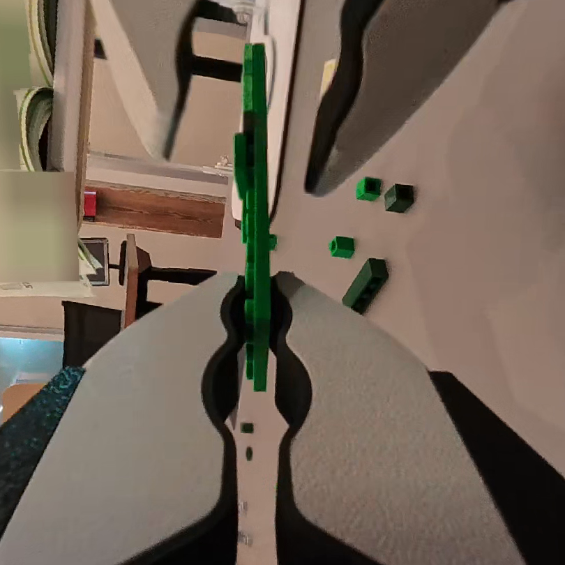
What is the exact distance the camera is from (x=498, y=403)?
0.174 meters

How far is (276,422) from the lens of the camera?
38.3 centimetres

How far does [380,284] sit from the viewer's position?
253 millimetres

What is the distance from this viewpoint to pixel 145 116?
12.8 centimetres

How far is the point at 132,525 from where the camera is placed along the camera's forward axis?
0.067 meters

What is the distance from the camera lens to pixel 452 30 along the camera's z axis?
11.4 cm
